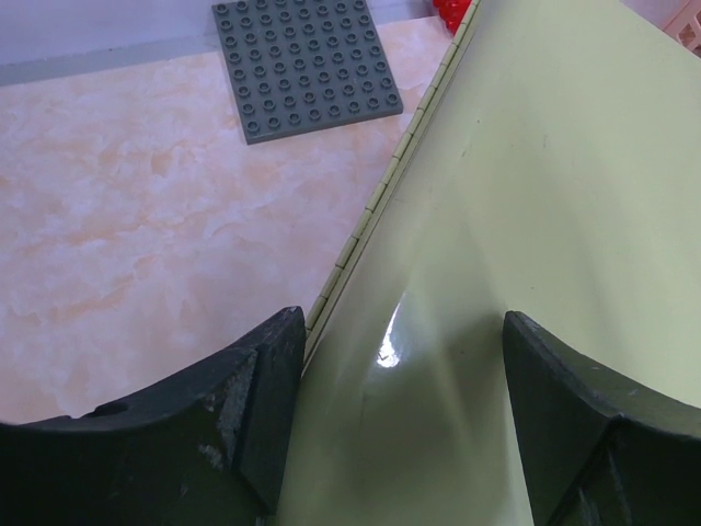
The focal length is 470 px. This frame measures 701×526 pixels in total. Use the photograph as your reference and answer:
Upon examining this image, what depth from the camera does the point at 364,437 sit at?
0.136m

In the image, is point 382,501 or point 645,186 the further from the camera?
point 645,186

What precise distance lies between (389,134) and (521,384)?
0.300m

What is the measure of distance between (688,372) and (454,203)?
4.30 inches

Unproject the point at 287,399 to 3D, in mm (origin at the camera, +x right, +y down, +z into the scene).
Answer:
(-16, 36, 127)

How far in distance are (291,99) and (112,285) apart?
7.51 inches

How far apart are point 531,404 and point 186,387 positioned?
0.250 feet

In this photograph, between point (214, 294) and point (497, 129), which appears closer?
point (497, 129)

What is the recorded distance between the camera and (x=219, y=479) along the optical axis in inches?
3.29

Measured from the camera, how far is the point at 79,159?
371mm

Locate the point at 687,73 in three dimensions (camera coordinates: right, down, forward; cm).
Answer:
(14.3, -8.1, 18.6)

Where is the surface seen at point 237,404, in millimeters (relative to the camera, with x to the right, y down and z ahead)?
(-21, 27, 92)

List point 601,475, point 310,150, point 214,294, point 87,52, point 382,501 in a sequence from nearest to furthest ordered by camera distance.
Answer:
point 601,475 < point 382,501 < point 214,294 < point 310,150 < point 87,52

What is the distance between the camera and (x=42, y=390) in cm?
32.6

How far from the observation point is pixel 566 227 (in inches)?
6.39

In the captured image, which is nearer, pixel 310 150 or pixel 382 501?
pixel 382 501

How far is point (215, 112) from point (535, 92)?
0.930ft

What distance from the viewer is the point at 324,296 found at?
0.161 metres

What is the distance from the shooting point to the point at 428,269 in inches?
5.80

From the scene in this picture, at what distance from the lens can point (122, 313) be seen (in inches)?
13.41

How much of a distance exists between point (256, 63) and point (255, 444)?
0.356m

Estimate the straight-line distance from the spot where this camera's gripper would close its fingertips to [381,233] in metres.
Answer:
0.030

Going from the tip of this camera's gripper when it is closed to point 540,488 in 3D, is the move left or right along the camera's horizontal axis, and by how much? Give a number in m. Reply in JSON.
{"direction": "right", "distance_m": 0.026}

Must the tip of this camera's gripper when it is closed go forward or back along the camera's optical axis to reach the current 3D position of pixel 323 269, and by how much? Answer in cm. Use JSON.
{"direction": "forward", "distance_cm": 20.5}

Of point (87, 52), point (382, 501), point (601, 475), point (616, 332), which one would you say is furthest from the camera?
point (87, 52)

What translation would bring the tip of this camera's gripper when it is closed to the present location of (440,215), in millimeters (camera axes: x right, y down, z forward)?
(13, -35, 3)

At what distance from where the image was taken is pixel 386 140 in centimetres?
38.3
